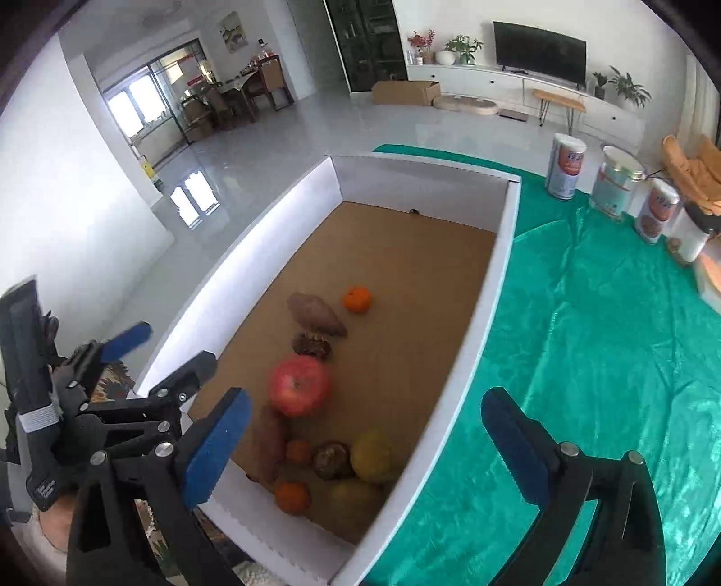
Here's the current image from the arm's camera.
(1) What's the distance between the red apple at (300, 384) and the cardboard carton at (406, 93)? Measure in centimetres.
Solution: About 280.0 centimetres, straight-line.
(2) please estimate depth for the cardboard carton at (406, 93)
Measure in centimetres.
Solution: It's 202.5 centimetres away.
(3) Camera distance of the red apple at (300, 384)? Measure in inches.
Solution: It's roughly 10.3 inches from the lens.
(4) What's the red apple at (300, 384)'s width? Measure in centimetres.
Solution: Roughly 5.8 centimetres.
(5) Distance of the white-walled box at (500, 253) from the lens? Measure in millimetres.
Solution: Maybe 238 millimetres.
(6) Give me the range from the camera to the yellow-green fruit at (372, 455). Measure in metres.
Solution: Close to 0.220 metres.
